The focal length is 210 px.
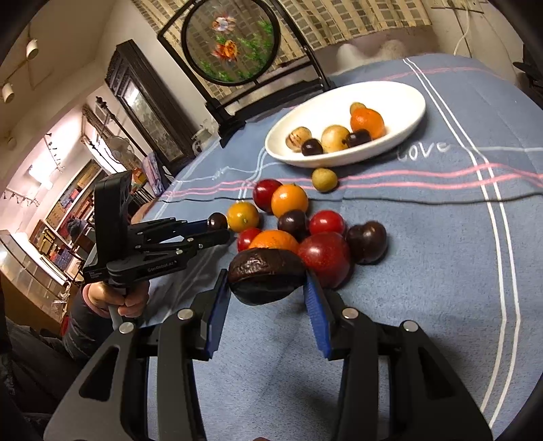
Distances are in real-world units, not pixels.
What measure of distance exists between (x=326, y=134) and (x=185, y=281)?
0.253 meters

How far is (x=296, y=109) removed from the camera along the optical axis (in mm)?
363

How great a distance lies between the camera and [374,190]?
17.9 centimetres

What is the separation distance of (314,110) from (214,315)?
0.390m

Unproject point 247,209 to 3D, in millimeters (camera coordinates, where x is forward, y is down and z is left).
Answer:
(230, -14, 24)

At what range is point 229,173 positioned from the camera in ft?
1.236

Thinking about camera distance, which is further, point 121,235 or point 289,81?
point 289,81

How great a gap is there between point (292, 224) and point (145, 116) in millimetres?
1921

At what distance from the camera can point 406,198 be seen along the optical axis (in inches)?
6.08

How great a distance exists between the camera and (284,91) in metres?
0.468

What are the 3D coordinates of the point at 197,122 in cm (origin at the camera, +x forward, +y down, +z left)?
(156.4, -84.2, 61.0)

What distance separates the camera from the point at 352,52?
28.55 inches

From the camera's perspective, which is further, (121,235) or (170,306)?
(170,306)

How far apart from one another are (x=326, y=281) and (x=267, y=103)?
0.530 metres

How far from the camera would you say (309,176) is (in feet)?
0.835

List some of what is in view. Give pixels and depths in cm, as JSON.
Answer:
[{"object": "wrinkled dark fruit", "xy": [266, 275], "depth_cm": 10.1}]

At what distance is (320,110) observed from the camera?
0.350 metres

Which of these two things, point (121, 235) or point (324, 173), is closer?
point (121, 235)
